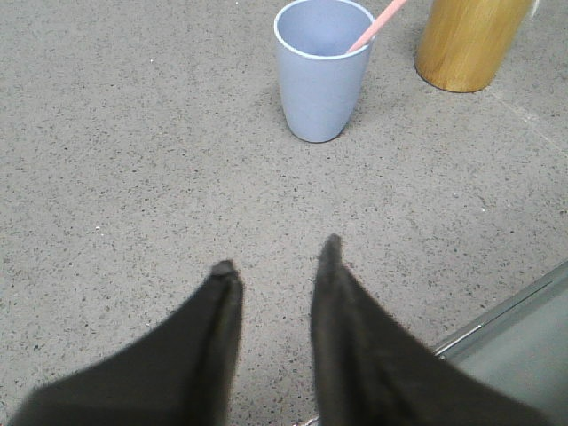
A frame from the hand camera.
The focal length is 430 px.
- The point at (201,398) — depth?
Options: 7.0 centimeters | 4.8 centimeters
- 7.0 centimeters
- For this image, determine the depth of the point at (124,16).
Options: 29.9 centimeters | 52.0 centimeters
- 52.0 centimeters
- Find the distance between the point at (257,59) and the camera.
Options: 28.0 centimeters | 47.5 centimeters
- 47.5 centimeters
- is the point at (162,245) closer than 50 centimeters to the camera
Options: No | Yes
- Yes
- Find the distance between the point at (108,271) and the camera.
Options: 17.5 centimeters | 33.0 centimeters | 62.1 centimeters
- 33.0 centimeters
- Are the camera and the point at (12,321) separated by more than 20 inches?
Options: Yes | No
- No
